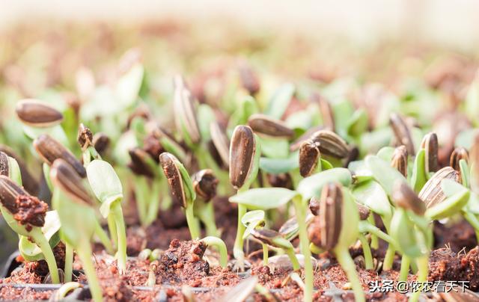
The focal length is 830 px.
[request] What's the depth to the seed husk on sprout at (241,155), in millimetres?
[reply] 171
[request] Does point (402,217) lie farther from the camera than the green stem at (120,236)?
[reply] no
[request] Is point (337,200) at a shallower depth than point (435,194)?
[reply] yes
[request] Tell me the distance between the camera and point (79,193). In millimetres, please.
[reply] 143
[request] How far are the seed husk on sprout at (241,155) and the green stem at (120,236) from each other, in millimetres?
[reply] 30
